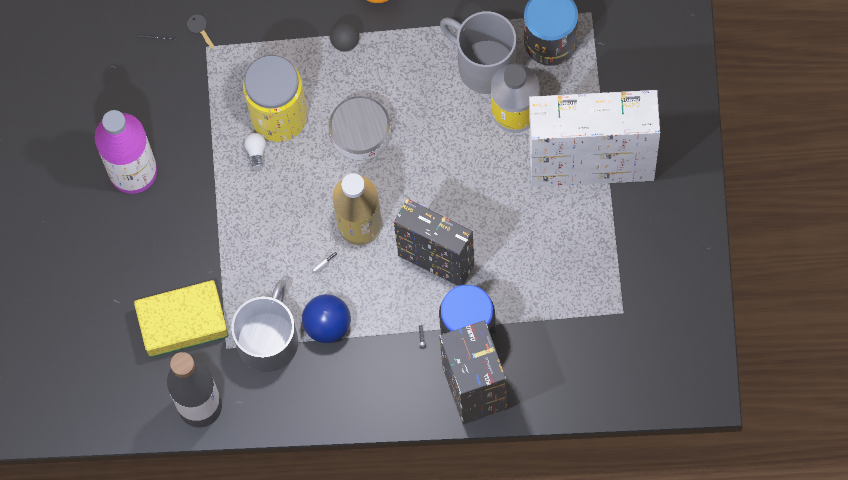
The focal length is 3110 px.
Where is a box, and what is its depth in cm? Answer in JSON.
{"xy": [593, 138], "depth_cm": 411.0}
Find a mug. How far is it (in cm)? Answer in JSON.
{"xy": [265, 331], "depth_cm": 424.9}
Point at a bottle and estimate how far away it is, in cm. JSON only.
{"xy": [193, 391], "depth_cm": 406.6}
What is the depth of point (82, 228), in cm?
430.5
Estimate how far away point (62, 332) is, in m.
4.263
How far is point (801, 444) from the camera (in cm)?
479.7
